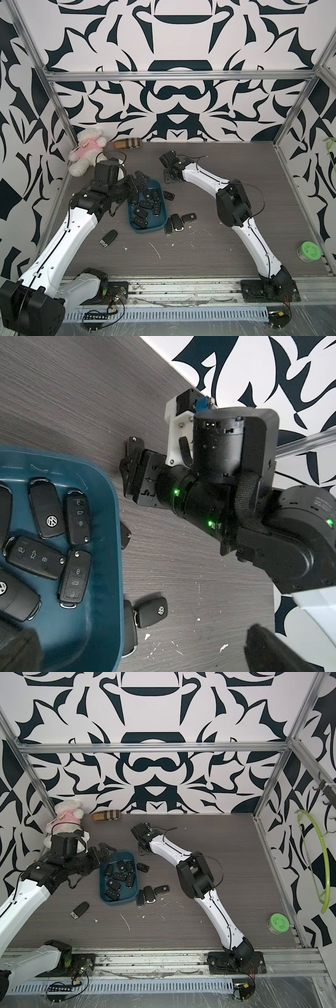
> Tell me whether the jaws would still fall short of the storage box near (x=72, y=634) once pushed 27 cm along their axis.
No.
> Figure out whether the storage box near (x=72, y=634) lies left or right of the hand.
Left.
